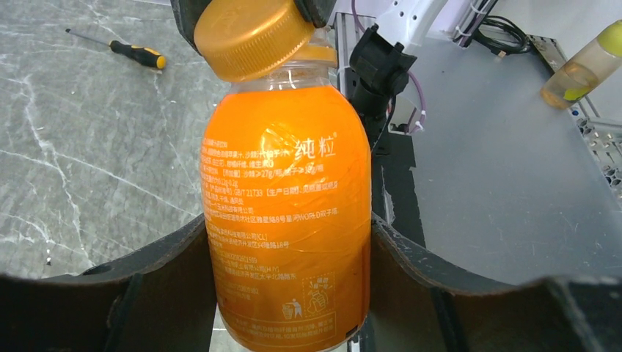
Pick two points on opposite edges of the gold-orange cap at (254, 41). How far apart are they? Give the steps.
Physical size ≈ 3.6 cm
Opposite edges: (194, 41), (308, 41)
Size in the image = 308 - 194 = 114 px
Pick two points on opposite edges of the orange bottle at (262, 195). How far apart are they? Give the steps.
Physical size ≈ 5.6 cm
Opposite edges: (203, 202), (369, 185)
Size in the image = √((369 - 203)² + (202 - 185)²) = 167 px
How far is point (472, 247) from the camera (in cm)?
46.6
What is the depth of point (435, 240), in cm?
46.2
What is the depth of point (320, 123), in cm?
9.6
